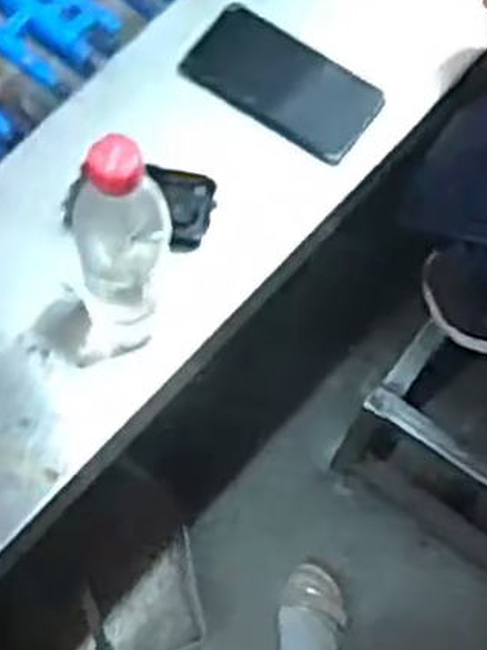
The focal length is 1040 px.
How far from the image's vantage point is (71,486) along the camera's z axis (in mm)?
757

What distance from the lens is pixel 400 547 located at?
4.596 ft

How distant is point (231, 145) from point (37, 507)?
34.1 centimetres

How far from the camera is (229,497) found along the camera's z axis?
1.442 meters

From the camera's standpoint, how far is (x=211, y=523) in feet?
4.659

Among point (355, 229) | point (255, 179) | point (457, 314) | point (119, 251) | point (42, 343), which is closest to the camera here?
point (119, 251)

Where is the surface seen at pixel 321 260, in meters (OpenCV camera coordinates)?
(0.101, -0.082, 1.408)

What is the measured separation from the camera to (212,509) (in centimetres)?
143.3

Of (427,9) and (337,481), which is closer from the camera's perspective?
(427,9)

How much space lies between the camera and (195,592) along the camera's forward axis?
137.5cm

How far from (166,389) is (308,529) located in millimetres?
684

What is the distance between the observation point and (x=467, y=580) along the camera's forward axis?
1.360 meters

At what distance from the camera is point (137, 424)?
0.785 meters

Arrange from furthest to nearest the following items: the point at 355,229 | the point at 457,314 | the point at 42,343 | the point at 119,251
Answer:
the point at 355,229 → the point at 457,314 → the point at 42,343 → the point at 119,251

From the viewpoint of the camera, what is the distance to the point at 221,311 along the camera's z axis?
824 mm

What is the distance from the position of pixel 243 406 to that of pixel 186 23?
2.080 feet

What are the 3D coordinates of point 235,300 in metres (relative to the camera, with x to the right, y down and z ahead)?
(-0.007, -0.018, 0.827)

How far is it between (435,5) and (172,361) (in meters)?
0.390

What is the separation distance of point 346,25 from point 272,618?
2.525ft

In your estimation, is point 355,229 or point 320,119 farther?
point 355,229

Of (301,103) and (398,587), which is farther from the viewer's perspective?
(398,587)

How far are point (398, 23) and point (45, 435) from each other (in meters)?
0.462

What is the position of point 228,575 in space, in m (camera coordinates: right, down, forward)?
(-0.019, 0.338, 1.383)
